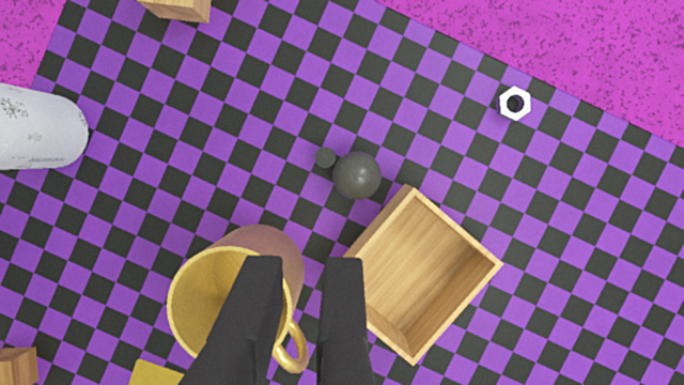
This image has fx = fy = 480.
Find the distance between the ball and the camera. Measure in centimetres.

39.8cm.

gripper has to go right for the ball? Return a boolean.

True

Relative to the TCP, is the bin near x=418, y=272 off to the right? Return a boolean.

True

